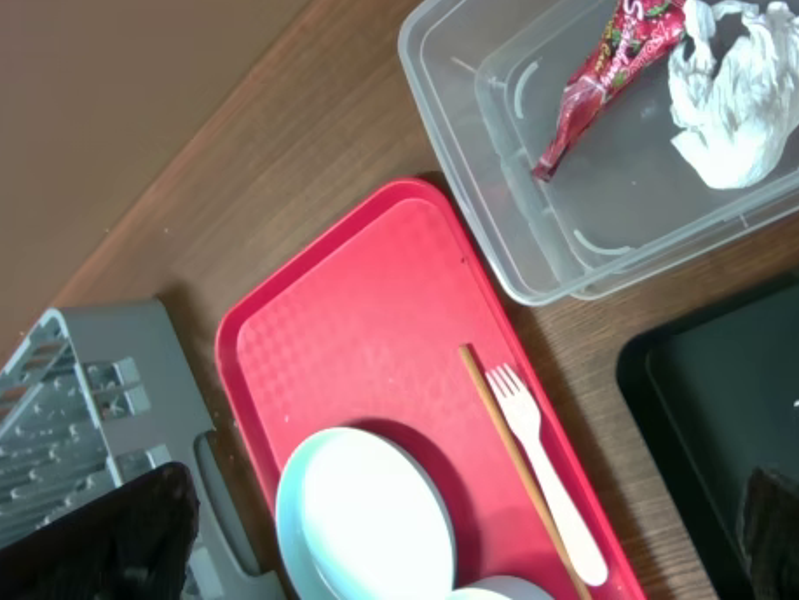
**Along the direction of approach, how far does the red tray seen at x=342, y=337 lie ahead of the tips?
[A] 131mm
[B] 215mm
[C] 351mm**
[C]

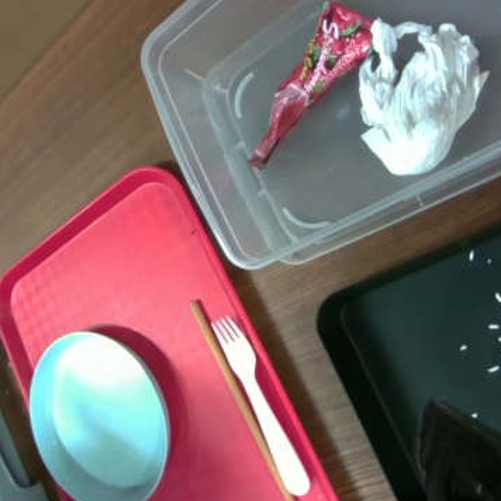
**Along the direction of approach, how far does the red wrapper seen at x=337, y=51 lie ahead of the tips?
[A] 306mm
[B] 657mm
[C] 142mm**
[A]

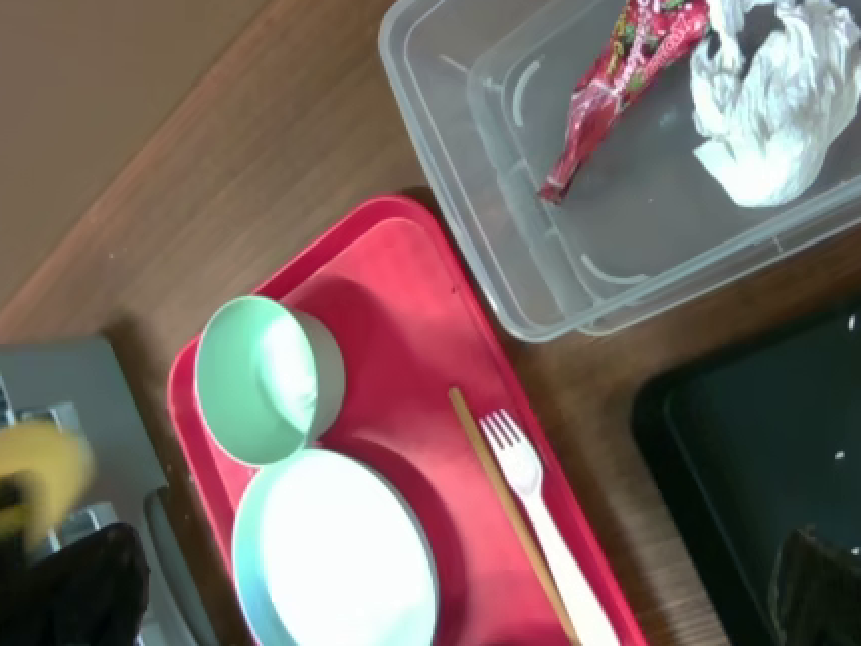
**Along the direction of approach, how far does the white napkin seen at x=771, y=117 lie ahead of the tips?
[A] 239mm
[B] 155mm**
[A]

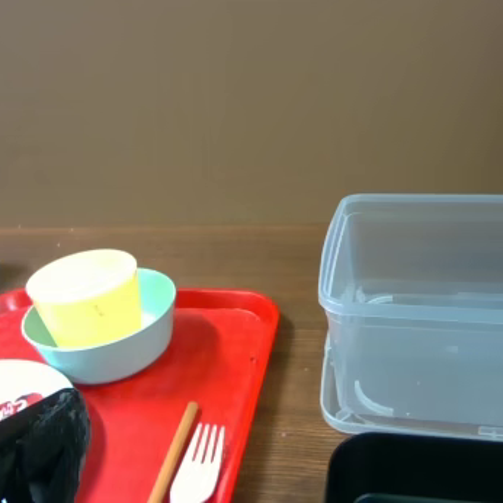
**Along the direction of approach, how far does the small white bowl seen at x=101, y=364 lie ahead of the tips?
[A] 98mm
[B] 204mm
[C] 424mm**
[B]

